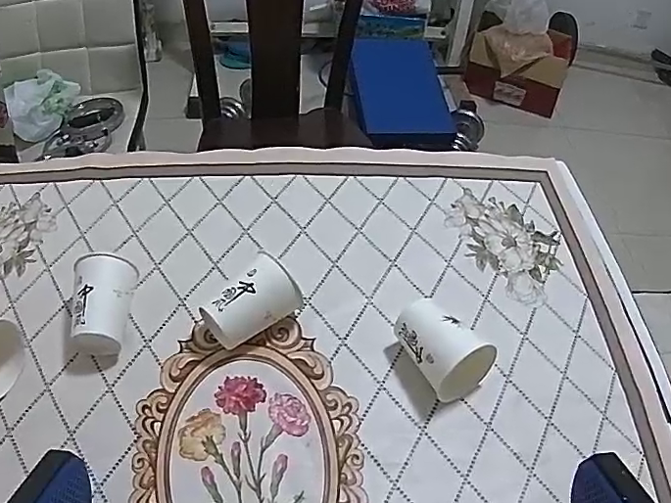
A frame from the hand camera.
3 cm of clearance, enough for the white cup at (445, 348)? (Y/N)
N
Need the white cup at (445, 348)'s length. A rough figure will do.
10 cm
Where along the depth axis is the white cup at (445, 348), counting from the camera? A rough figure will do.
55 cm
